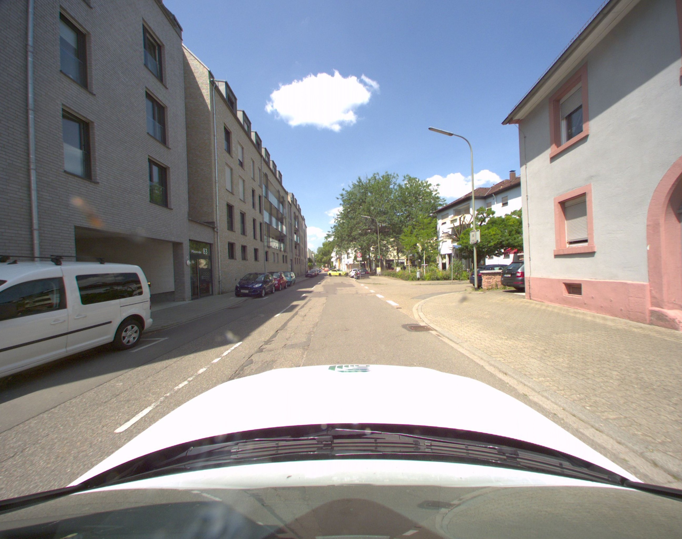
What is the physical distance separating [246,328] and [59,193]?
21.7 feet

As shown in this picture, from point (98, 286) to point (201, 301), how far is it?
8823 mm

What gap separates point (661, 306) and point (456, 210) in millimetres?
34575

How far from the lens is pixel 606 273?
20.5ft

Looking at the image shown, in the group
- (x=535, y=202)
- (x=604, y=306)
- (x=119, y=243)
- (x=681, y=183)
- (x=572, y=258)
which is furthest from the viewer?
(x=119, y=243)

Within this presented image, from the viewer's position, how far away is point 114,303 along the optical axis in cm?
511

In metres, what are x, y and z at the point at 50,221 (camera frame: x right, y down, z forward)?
(-8.15, -1.28, 7.04)

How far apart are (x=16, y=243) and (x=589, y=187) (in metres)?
14.5

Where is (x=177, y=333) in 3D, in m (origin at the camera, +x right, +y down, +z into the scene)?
(-4.41, 1.70, 6.69)

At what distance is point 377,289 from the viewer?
58.2 ft

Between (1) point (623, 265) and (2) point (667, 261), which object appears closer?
(2) point (667, 261)

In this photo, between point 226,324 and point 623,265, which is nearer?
point 623,265

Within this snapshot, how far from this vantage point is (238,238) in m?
20.7

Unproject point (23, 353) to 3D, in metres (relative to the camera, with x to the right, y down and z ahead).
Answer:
(-4.68, 1.23, 3.70)

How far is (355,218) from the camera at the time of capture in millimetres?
47192

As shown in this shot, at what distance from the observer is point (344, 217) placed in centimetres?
4265

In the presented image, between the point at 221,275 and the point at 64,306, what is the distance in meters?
13.5

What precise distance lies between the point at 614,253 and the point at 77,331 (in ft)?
36.7

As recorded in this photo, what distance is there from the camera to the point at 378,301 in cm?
1115

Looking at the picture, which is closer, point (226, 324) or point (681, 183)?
point (681, 183)

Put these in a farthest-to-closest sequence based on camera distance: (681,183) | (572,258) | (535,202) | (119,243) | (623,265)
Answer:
(119,243) > (535,202) > (572,258) > (623,265) > (681,183)

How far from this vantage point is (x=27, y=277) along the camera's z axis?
3846 millimetres

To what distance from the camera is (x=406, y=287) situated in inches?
723
